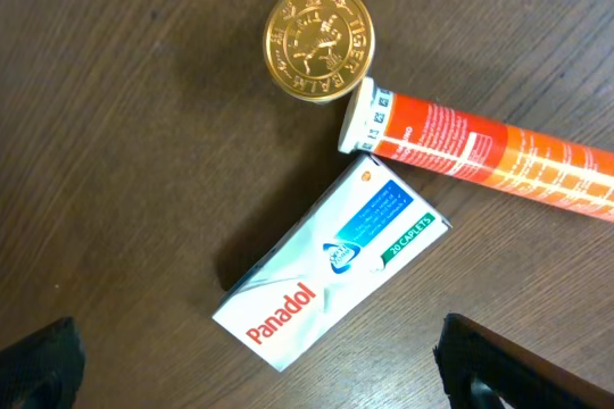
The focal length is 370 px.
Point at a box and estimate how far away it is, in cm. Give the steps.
Position in the image: (370, 225)
Opposite edges: (290, 231), (361, 299)
Span in pixels = √((361 − 290)² + (299 − 231)²) = 98 px
Real span ≈ 5.0 cm
Depth = focal length × real span / span in pixels = 370 × 5.0 / 98 = 18.9 cm
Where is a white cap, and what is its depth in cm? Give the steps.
Position in the image: (351, 135)
Opposite edges: (348, 152), (368, 78)
Span in pixels = √((368 − 348)² + (152 − 78)²) = 77 px
Real span ≈ 3.2 cm
Depth = focal length × real span / span in pixels = 370 × 3.2 / 77 = 15.4 cm
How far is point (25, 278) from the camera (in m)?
0.266
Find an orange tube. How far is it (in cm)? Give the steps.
Position in the image: (516, 160)
Opposite edges: (482, 184), (498, 122)
Span in pixels = √((498 − 482)² + (184 − 122)²) = 64 px
Real span ≈ 2.7 cm
Depth = focal length × real span / span in pixels = 370 × 2.7 / 64 = 15.6 cm
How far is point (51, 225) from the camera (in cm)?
24.7
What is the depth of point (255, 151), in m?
0.203
